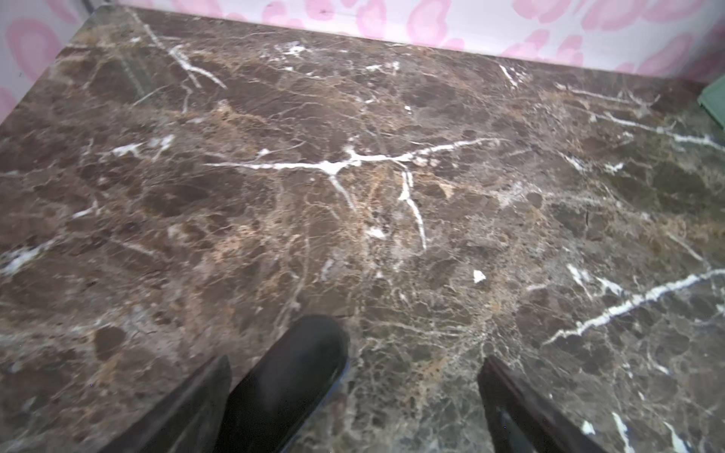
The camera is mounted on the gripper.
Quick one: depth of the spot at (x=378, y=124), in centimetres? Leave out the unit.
25.4
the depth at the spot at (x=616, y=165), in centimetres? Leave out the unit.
28.3
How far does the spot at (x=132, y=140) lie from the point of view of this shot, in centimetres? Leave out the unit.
20.2
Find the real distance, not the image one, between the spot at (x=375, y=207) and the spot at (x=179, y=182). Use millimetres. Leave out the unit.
151
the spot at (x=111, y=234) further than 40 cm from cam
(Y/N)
N.
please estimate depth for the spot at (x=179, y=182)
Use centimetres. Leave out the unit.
19.2
